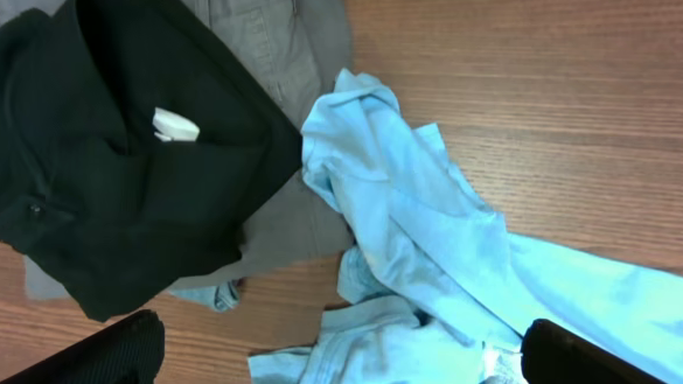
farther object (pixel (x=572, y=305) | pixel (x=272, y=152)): pixel (x=572, y=305)
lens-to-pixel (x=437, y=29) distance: 0.329 meters
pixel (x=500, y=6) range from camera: 0.323 meters
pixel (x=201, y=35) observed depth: 0.255 meters
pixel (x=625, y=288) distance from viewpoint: 0.306 meters
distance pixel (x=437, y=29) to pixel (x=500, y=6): 0.056 meters
